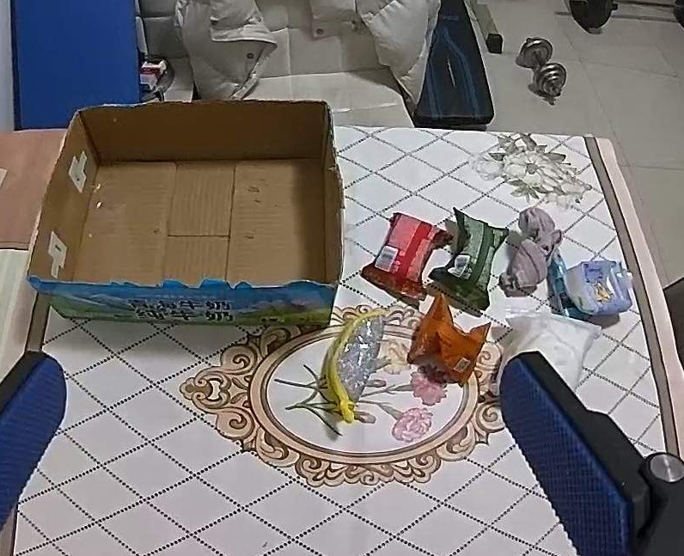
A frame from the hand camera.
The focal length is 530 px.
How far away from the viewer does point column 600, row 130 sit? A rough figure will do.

176 centimeters.

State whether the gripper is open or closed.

The gripper is open, with its two fingers wide apart.

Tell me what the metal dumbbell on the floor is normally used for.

Strength training

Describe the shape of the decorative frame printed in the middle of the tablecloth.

The printed frame is oval with ornate scrolled edges.

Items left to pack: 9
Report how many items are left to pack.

There are 9 items left to pack.

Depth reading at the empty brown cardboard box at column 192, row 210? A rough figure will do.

65 centimeters.

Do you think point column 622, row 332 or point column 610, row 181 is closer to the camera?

Point column 622, row 332.

